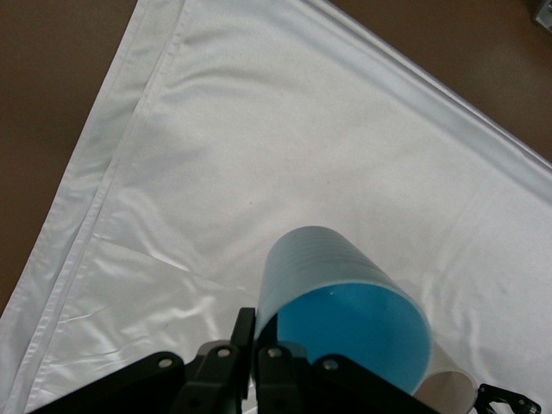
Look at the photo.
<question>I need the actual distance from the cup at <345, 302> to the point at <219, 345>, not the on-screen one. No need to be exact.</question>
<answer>11 centimeters</answer>
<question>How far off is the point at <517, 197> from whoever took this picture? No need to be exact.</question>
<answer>47 centimeters</answer>
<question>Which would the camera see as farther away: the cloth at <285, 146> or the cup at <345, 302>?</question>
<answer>the cloth</answer>
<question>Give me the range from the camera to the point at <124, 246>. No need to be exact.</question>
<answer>42 centimeters</answer>
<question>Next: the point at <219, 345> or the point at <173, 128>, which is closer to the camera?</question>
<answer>the point at <219, 345></answer>
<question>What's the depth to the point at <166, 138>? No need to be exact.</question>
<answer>39 centimeters</answer>
